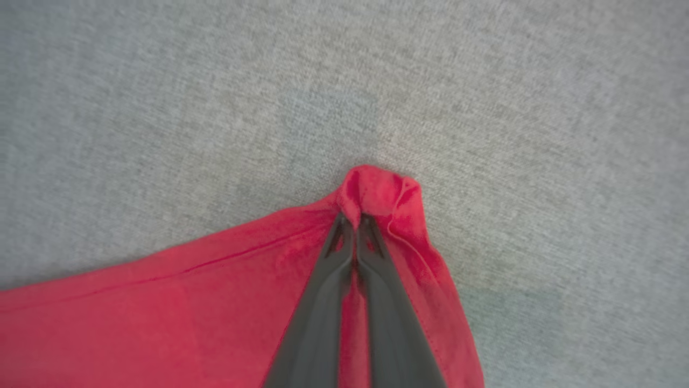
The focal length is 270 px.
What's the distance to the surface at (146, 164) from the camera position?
~9.6 centimetres
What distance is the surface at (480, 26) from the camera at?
~8.8 centimetres
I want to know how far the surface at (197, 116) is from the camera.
~9.3 centimetres
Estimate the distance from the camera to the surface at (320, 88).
~9.1 centimetres
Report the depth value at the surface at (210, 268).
~10.0 centimetres
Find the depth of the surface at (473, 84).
~9.0 centimetres
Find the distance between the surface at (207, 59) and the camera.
~9.1 centimetres
